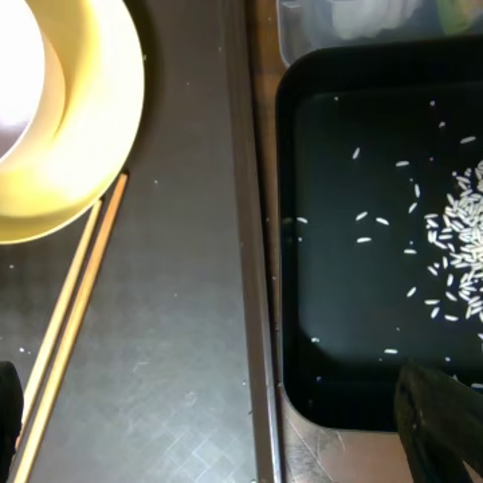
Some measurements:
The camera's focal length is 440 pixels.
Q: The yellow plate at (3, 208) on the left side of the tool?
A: yes
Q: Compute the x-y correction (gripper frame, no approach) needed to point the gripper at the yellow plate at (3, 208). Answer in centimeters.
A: left: 13.1 centimeters; down: 2.9 centimeters
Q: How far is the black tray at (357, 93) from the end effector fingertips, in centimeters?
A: 20.8 centimeters
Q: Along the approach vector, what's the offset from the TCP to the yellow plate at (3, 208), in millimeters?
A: 195 millimeters
